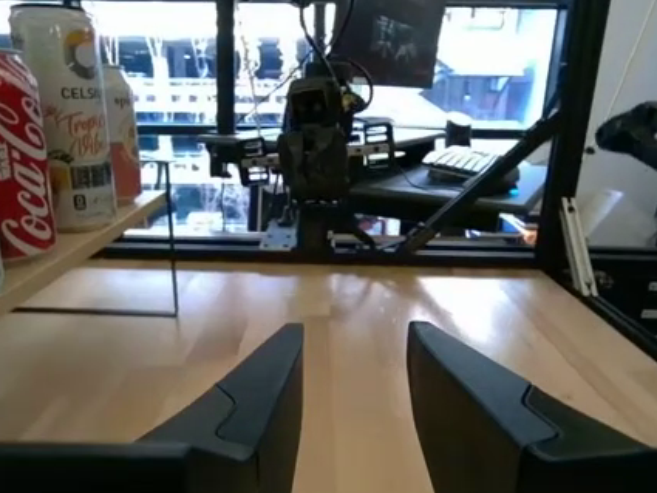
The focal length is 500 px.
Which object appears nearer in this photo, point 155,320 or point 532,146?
point 155,320

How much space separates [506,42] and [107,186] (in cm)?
354.1

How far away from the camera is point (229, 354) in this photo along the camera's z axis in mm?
489

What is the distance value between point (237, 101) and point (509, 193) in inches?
27.11

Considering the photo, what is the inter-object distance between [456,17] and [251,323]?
3.334 m

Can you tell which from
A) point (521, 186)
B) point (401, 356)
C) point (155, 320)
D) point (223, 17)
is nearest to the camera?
point (401, 356)

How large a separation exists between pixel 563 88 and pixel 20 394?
0.738 meters

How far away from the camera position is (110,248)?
756 mm

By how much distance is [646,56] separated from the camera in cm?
313.2

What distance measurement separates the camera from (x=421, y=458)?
35.8 centimetres

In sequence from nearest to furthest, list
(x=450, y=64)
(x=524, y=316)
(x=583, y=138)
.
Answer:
(x=524, y=316)
(x=583, y=138)
(x=450, y=64)

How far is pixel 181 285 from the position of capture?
2.177 ft

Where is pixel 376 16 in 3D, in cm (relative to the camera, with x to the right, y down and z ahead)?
(10.6, -51.8, 113.7)

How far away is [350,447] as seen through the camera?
14.39 inches

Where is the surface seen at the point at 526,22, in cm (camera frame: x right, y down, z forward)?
(129.1, -146.8, 334.5)

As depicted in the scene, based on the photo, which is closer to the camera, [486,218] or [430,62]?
[486,218]

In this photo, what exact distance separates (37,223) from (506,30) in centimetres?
363.6

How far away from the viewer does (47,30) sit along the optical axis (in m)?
0.324

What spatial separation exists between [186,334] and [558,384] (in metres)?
0.371

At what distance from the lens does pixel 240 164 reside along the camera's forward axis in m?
0.585

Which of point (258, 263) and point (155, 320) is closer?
point (155, 320)

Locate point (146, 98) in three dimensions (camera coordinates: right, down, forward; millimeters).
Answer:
(-1244, -1008, 3356)

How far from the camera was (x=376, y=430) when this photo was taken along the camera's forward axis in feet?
1.269
